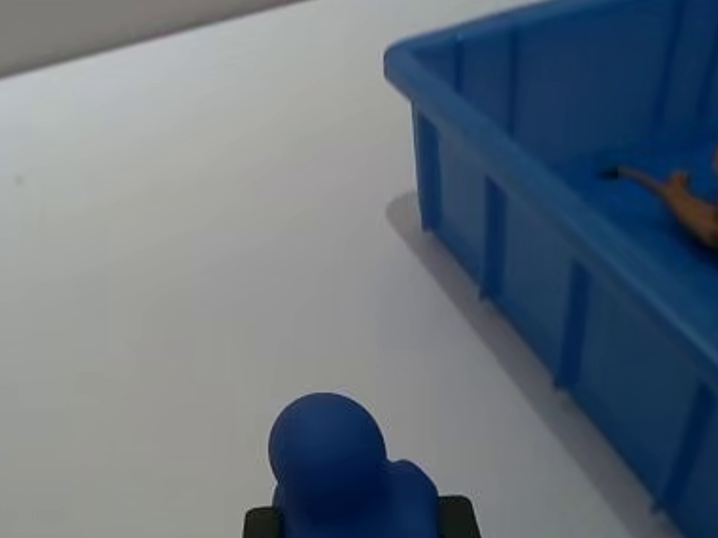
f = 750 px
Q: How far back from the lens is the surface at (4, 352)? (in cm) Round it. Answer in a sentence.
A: In camera coordinates, the surface at (4, 352) has a depth of 25 centimetres.
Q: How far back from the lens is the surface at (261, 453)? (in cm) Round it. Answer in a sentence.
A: In camera coordinates, the surface at (261, 453) has a depth of 22 centimetres.
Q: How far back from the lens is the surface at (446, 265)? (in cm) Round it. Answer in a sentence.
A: In camera coordinates, the surface at (446, 265) has a depth of 28 centimetres.
